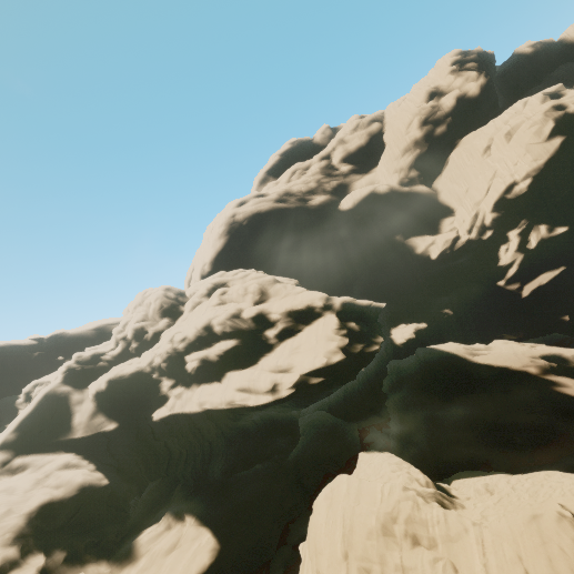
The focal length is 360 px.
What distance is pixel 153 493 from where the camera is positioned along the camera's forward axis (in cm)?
3081

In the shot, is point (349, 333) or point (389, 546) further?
point (349, 333)

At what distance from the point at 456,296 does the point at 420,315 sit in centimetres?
688

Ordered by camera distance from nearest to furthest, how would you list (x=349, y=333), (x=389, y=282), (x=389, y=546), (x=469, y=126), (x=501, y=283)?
(x=389, y=546) → (x=349, y=333) → (x=501, y=283) → (x=389, y=282) → (x=469, y=126)

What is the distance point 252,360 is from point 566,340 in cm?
5836

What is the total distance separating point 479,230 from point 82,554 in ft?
217

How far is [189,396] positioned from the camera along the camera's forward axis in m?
31.9

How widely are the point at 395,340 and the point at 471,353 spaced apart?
2323cm

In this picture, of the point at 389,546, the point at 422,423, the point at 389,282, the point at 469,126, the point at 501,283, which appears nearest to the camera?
the point at 389,546

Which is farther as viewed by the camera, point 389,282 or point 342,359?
point 389,282

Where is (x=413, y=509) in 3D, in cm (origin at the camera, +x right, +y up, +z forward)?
(523, -915, 1401)

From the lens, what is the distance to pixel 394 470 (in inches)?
705

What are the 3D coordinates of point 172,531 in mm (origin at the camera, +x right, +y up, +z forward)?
(-8288, -17965, 26224)

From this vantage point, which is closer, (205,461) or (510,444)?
(510,444)

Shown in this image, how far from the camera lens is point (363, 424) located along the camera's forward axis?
49.8 m

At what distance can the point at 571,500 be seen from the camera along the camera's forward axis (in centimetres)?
1289

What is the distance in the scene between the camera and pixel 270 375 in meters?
27.0

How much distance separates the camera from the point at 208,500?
2893 centimetres

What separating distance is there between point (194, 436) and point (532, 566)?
27.1 m

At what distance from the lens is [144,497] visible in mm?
30489

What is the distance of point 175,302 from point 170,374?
471 inches

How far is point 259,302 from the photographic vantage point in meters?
36.2

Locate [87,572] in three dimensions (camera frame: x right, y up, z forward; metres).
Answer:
(-12.56, -18.13, 22.98)
